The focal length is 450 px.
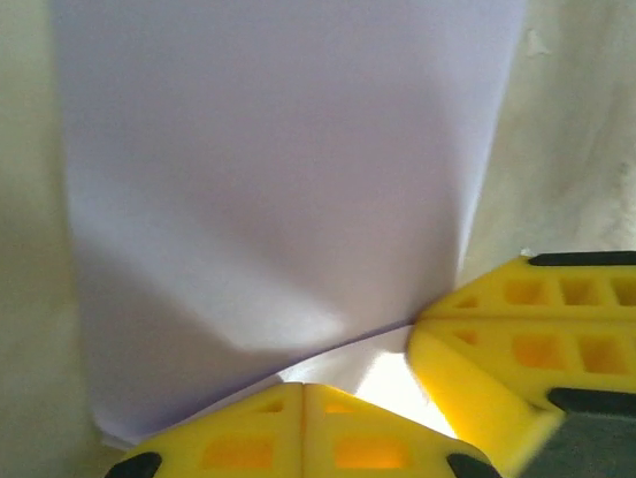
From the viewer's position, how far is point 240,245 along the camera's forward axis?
76 mm

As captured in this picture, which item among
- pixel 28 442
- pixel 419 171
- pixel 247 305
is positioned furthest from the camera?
pixel 419 171

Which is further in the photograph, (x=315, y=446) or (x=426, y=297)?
(x=426, y=297)

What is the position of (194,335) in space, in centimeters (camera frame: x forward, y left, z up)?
(7.5, 2.1, -1.6)

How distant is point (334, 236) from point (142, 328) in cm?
4.1

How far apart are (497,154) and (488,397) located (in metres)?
0.066

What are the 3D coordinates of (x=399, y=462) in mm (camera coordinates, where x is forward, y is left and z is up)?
(71, -13, -35)

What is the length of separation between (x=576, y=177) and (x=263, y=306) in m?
0.147

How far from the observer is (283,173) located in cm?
7.8

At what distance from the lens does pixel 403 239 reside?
10.8 cm

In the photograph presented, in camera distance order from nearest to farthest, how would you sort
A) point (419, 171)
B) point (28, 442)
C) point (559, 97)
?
point (28, 442) → point (419, 171) → point (559, 97)

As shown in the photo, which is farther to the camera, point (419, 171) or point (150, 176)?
point (419, 171)

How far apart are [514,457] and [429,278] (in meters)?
0.046

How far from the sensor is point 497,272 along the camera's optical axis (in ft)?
0.414

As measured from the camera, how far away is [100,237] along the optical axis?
0.059 meters

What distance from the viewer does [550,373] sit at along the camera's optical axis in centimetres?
9.6

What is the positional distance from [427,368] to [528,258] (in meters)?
0.043

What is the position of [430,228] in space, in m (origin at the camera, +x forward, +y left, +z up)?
(0.115, -0.028, 0.003)

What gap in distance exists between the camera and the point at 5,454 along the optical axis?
59 millimetres

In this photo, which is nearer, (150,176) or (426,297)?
(150,176)

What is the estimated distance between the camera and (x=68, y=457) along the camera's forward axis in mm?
65

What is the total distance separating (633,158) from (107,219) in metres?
0.245

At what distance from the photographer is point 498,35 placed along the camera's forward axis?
11.0 centimetres
